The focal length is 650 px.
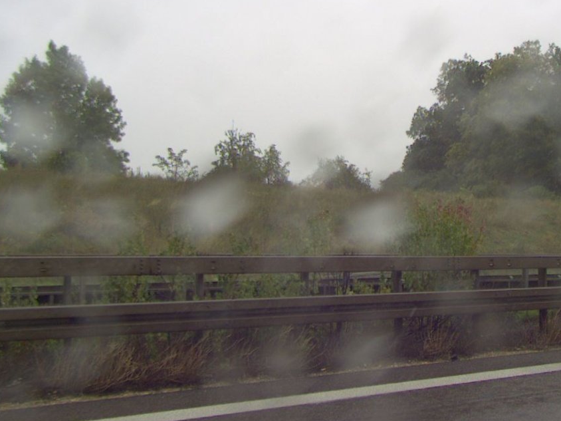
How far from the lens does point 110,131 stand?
171ft

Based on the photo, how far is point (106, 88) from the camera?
175 feet

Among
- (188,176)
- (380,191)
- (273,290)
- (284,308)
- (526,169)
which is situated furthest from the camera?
(526,169)

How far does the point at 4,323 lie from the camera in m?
6.09

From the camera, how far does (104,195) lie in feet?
117

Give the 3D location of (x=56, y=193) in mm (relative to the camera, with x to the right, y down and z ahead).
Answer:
(-11052, -798, 33835)

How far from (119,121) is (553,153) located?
145ft

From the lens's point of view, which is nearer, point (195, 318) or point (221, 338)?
point (195, 318)

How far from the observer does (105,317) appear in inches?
255

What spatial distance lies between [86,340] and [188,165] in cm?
3354

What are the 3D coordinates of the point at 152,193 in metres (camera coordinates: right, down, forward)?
(-6.96, -0.86, 36.83)

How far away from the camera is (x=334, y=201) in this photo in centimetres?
4150

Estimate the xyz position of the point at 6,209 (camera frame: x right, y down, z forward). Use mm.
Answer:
(-12646, -31, 31794)

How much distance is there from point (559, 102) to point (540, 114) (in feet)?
12.6

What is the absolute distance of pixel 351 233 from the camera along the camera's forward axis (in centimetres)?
3764

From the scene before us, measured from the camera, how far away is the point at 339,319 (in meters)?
8.95

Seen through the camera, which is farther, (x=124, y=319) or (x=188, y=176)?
(x=188, y=176)

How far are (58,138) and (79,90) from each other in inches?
191

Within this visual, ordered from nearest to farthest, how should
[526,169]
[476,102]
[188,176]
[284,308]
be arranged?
[284,308]
[188,176]
[526,169]
[476,102]

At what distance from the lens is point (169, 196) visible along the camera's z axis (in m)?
36.8

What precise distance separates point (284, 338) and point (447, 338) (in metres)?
2.08

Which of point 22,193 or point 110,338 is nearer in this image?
point 110,338

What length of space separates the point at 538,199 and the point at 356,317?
162 ft
